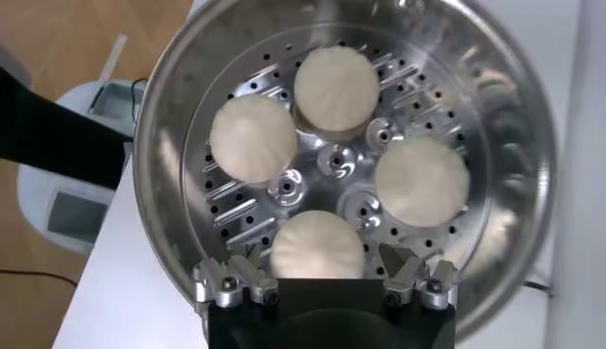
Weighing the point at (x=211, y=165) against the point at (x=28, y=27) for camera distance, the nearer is the point at (x=211, y=165).
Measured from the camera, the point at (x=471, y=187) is 27.0 centimetres away.
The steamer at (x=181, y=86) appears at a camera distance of 25.6 centimetres.
